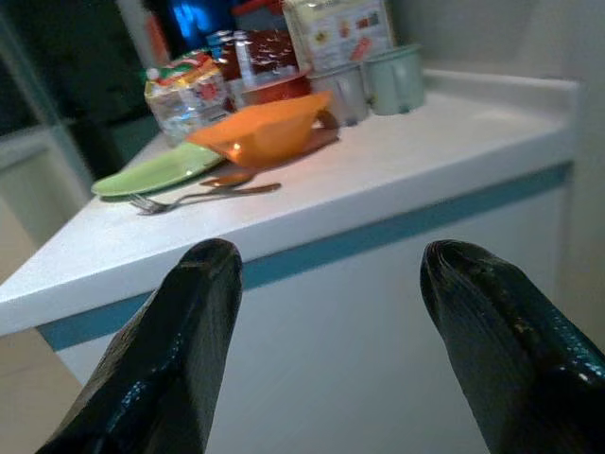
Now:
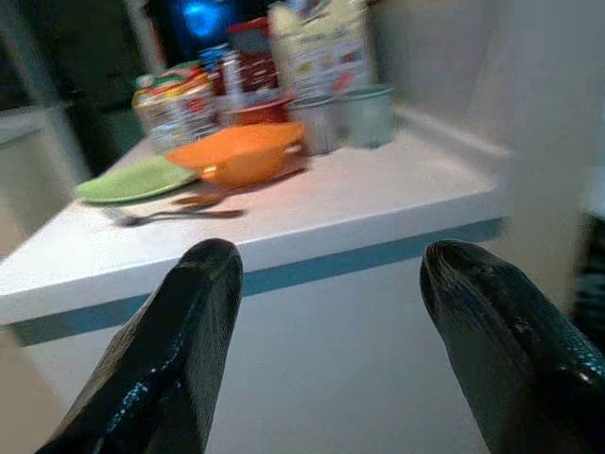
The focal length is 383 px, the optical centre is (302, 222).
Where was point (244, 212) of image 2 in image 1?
[278, 185]
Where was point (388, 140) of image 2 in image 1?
[422, 102]
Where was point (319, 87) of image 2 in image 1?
[339, 56]
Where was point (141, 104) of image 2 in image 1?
[153, 95]
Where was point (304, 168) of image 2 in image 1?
[335, 139]
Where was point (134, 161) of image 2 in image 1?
[148, 158]
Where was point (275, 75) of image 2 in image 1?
[291, 48]
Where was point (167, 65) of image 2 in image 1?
[171, 57]
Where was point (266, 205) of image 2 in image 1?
[303, 176]
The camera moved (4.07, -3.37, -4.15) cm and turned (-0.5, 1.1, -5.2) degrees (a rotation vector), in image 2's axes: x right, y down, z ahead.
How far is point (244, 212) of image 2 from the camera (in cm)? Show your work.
Match in image 1: (278, 185)
Lens distortion: small
With the camera's turn undone = (278, 185) rotated by (0.5, -1.1, 5.2) degrees = (274, 179)
Disparity in y = 179 - 212 = -33 px
Pixels from centre = 179 - 222 = -43 px
Depth = (focal length * move down - pixels from centre * move ahead) / disparity = (383 * (-3.37) - (-43) * (-4.15)) / (-33) = (-1290.71 - 178.45) / (-33) = -1469.16 / (-33) = 44.5 cm
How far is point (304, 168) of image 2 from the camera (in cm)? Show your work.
Match in image 1: (335, 139)
Lens distortion: small
With the camera's turn undone = (335, 139) rotated by (0.5, -1.1, 5.2) degrees = (335, 139)
Disparity in x = 335 - 304 = 31 px
Pixels from centre = 335 - 302 = 33 px
Depth = (focal length * move right - pixels from centre * move ahead) / disparity = (383 * 4.07 - 33 * (-4.15)) / 31 = (1558.81 - (-136.95)) / 31 = 1695.76 / 31 = 54.7 cm
